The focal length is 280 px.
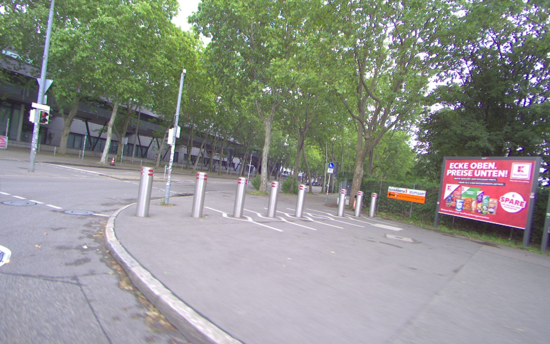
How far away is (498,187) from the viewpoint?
1194 centimetres

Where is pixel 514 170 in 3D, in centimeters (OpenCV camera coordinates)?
(966, -38, 1144)

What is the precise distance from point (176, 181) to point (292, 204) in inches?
422

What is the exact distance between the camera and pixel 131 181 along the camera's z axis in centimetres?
1782

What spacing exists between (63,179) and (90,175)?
3.37 meters

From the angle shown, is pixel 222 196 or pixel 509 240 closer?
pixel 509 240

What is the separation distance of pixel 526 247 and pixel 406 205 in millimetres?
6795

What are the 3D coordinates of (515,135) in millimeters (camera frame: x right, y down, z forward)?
(17653, -3126, 20870)

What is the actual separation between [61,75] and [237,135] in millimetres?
37049

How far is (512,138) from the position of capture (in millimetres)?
20718

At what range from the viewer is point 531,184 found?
10.9 m

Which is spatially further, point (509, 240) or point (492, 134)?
point (492, 134)

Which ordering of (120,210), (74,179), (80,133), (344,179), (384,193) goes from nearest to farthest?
(120,210) < (74,179) < (384,193) < (344,179) < (80,133)

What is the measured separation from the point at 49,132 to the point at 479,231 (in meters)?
58.6

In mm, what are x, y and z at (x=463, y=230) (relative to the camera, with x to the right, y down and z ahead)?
(9352, 2452, 14122)

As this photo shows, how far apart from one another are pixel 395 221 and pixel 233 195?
9.38 meters

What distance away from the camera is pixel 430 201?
15.9 m

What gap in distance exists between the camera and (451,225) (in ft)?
47.8

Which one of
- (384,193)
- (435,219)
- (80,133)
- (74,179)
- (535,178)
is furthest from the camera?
(80,133)

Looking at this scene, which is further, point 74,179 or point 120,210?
point 74,179

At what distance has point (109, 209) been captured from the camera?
27.6 feet

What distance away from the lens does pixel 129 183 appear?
16353 mm

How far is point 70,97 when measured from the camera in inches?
1163
